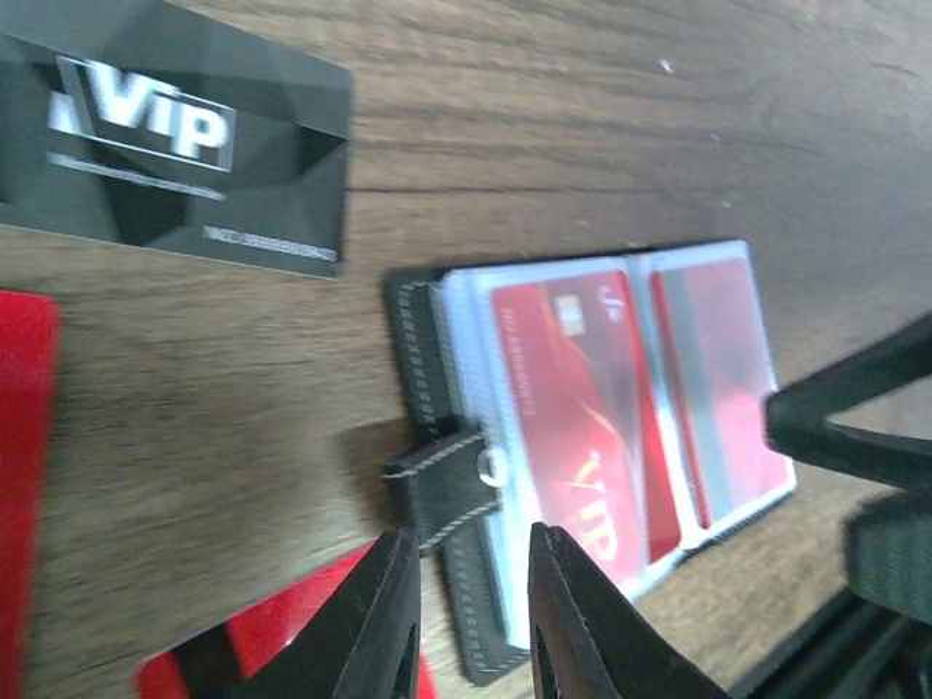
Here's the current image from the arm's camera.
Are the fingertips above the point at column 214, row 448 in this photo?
no
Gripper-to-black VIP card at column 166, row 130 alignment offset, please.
6.3 cm left, then 6.4 cm up
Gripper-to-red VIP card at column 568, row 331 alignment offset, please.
2.5 cm right, then 1.2 cm up
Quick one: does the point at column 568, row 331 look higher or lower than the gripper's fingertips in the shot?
higher
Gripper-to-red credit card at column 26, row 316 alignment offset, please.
7.9 cm left, then 3.6 cm up
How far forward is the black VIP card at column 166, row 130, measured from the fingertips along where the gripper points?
5.3 cm
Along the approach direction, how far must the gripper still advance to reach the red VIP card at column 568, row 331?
7.1 cm
